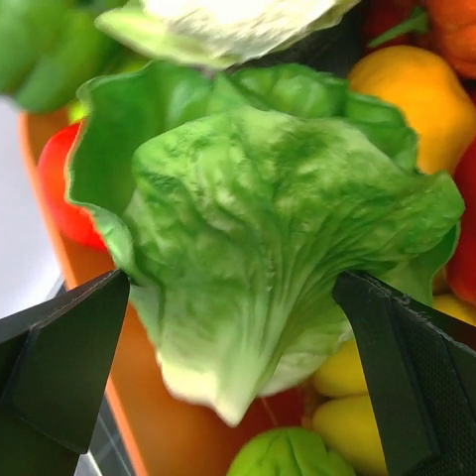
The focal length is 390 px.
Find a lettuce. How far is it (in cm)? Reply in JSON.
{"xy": [234, 188], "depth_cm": 10.6}
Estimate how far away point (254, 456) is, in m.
0.166
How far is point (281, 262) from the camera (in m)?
0.118
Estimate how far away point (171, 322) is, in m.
0.145
